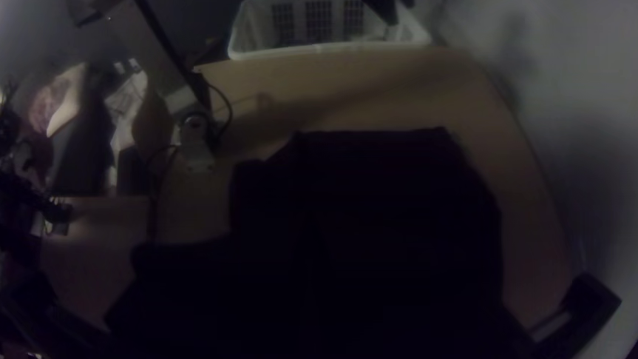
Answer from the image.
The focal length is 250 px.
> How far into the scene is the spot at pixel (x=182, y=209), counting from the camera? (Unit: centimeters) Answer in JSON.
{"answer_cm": 38.1}
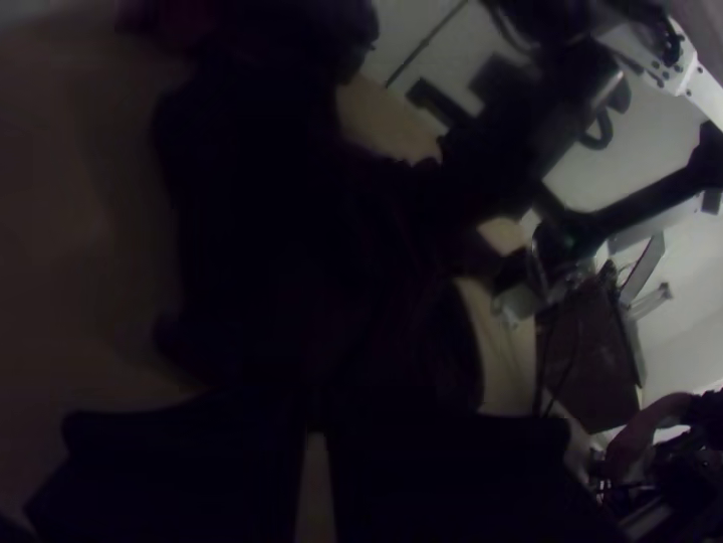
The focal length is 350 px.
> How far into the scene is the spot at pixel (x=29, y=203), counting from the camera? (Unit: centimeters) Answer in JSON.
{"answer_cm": 13.7}
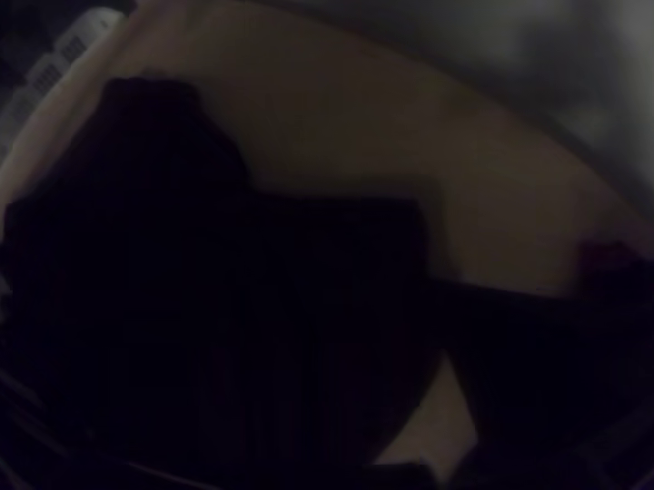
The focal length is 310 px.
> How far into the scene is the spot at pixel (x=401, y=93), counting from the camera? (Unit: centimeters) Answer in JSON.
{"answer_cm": 30.6}
